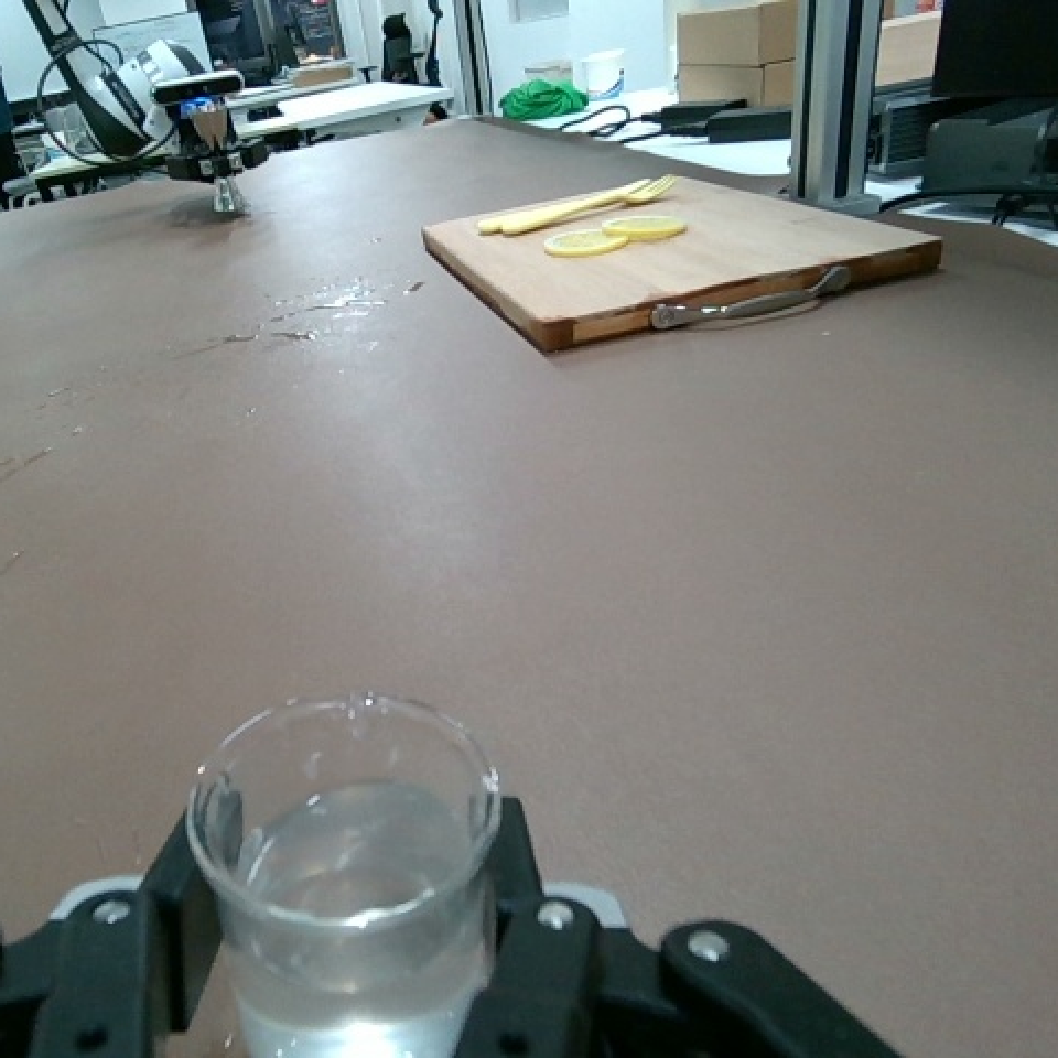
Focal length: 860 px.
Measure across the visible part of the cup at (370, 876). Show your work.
Actual size ≈ 4.3 cm
Endpoints: (206, 876), (488, 876)
Size in pixels = 488 - 206 = 282 px
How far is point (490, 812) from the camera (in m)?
0.14
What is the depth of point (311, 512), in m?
0.35
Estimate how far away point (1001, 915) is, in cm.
16.1
